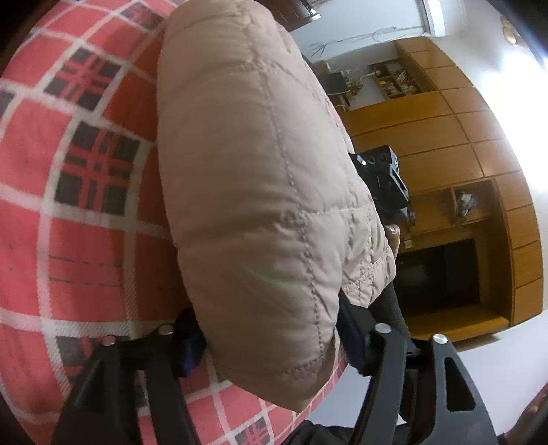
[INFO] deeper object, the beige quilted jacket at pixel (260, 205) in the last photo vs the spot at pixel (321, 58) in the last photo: spot at pixel (321, 58) in the last photo
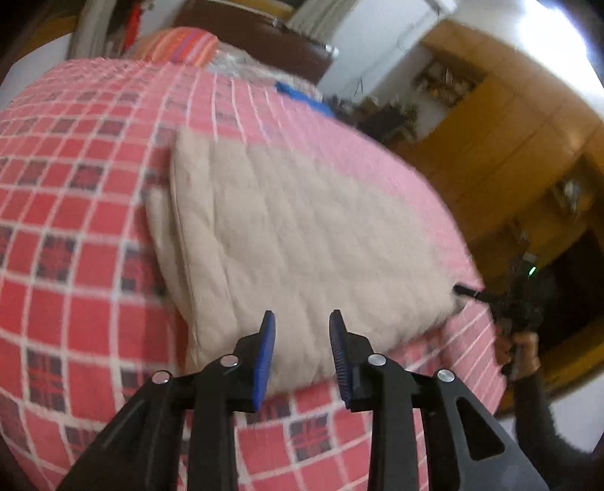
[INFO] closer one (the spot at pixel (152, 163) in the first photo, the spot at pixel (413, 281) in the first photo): spot at pixel (152, 163) in the first photo
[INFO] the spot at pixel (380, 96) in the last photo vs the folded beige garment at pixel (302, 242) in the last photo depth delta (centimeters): 231.8
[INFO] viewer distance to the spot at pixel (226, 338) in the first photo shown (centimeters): 8.1
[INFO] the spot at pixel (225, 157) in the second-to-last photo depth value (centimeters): 7.0
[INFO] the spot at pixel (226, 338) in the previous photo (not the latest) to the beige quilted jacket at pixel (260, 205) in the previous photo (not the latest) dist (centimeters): 5.8
